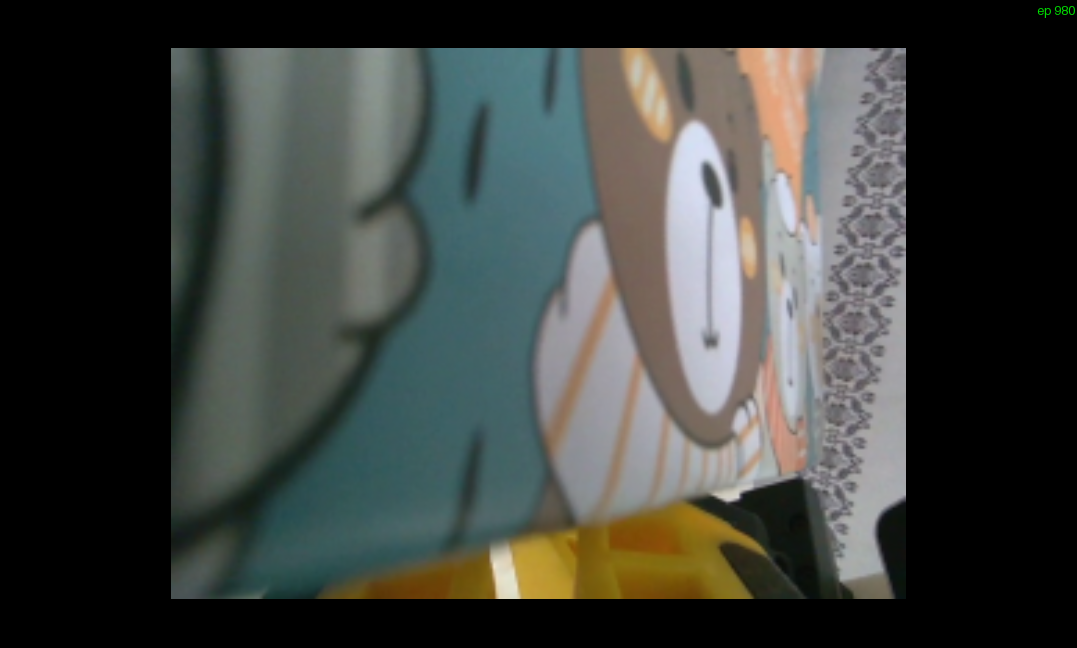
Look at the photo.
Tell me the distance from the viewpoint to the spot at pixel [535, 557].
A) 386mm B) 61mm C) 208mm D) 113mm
D
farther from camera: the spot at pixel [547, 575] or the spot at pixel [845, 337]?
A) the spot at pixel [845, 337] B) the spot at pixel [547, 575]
A
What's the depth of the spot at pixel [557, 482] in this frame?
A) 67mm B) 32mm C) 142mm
A
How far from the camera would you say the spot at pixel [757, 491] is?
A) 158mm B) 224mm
A
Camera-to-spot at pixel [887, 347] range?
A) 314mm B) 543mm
B
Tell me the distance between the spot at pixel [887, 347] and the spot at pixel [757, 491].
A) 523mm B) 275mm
A
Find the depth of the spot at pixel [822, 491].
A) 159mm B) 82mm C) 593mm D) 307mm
C
